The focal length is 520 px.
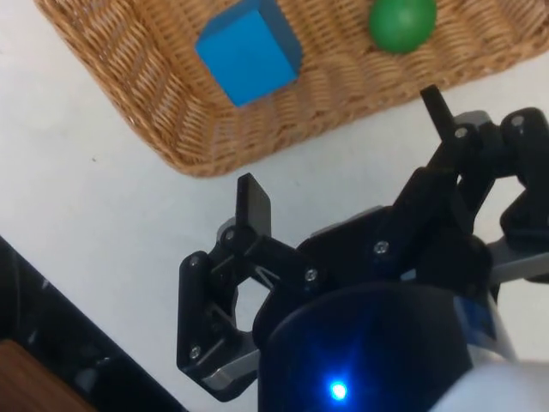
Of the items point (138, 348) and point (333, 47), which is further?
point (138, 348)

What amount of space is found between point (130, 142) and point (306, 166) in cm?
15.8

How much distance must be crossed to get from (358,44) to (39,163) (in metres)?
0.314

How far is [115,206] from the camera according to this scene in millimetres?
514

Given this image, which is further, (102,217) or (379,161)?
(102,217)

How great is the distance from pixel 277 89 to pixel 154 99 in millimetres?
92

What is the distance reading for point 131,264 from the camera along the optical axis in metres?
0.563

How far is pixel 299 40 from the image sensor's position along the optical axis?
37.7 centimetres

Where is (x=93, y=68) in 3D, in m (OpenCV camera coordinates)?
(-0.125, -0.100, 0.358)

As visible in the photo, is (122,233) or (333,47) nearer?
(333,47)

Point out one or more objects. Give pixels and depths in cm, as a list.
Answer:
- wicker basket (154, 93): 39.0 cm
- blue cube (250, 51): 33.1 cm
- green ball (401, 22): 32.1 cm

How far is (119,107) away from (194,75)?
64mm

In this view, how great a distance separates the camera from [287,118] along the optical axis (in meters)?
0.380

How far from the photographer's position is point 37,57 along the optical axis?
42.6 centimetres

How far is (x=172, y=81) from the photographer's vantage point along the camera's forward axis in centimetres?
40.3

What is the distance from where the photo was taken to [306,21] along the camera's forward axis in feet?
1.208

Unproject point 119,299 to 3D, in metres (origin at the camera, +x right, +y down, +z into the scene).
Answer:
(-0.180, 0.096, 0.601)

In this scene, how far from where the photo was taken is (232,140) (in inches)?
15.87
